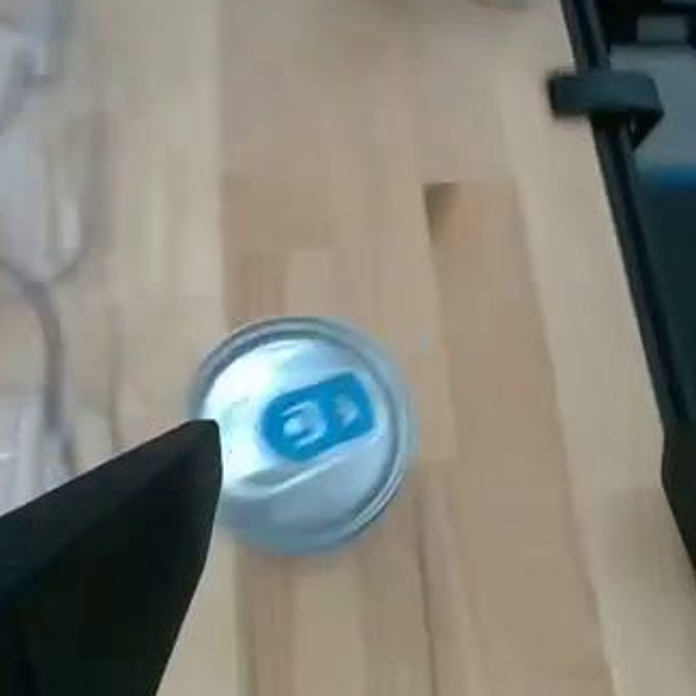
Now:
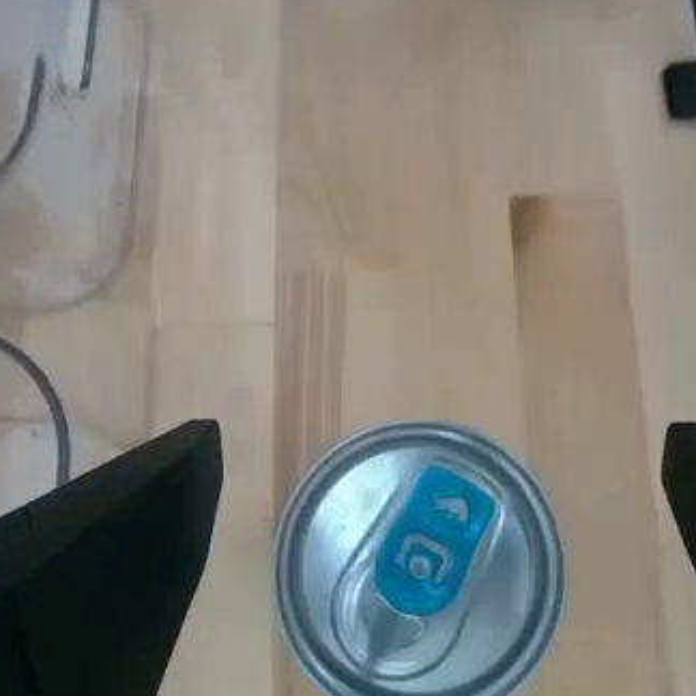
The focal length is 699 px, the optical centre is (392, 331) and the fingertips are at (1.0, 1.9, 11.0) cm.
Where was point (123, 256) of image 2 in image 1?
[87, 245]
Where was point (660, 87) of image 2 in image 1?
[545, 94]
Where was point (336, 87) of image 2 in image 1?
[267, 98]
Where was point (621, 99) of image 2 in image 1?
[512, 104]
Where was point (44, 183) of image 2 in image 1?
[11, 189]
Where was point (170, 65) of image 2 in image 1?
[120, 84]
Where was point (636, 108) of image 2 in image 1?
[526, 111]
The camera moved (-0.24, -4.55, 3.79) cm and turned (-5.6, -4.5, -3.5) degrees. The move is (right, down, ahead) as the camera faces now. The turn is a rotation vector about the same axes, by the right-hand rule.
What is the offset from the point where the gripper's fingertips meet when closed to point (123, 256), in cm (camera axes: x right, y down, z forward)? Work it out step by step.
Same point in image 1: (87, 245)
Lens distortion: small
With the camera's turn undone = (87, 245) rotated by (5.6, 4.5, 3.5) degrees = (153, 162)
Disparity in y = 162 − 256 = -94 px
Pixels from centre = 162 − 331 = -169 px
Depth = (focal length × move down − pixels from centre × move ahead) ÷ disparity = (699 × (-4.55) − (-169) × 3.79) ÷ (-94) = (-3180.45 − (-640.51)) ÷ (-94) = -2539.94 ÷ (-94) = 27.0 cm
Right of the camera = (x − centre x) × depth ÷ focal length = (123 − 392) × 27.0 ÷ 699 = -10.4 cm
Down from the camera = (y − centre y) × depth ÷ focal length = (256 − 331) × 27.0 ÷ 699 = -2.9 cm
From the fingertips = (right, down, depth) − fingertips = (-10.4, -2.9, 27.0) − (1.0, 1.9, 11.0) = (-11.4, -4.8, 16.0) cm
If I closed now, would that point be between the fingertips? no
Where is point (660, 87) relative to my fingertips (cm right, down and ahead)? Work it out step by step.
Same point in image 1: (545, 94)
Lens distortion: small
With the camera's turn undone = (545, 94) rotated by (5.6, 4.5, 3.5) degrees = (628, 21)
Disparity in y = 21 − 87 = -66 px
Pixels from centre = 21 − 331 = -310 px
Depth = (focal length × move down − pixels from centre × move ahead) ÷ disparity = (699 × (-4.55) − (-310) × 3.79) ÷ (-66) = (-3180.45 − (-1174.9)) ÷ (-66) = -2005.55 ÷ (-66) = 30.4 cm
Right of the camera ≈ 11.8 cm
Down from the camera ≈ -10.8 cm
From the fingertips = (right, down, depth) − fingertips = (11.8, -10.8, 30.4) − (1.0, 1.9, 11.0) = (10.8, -12.7, 19.4) cm
If I closed now, would that point be between the fingertips? no
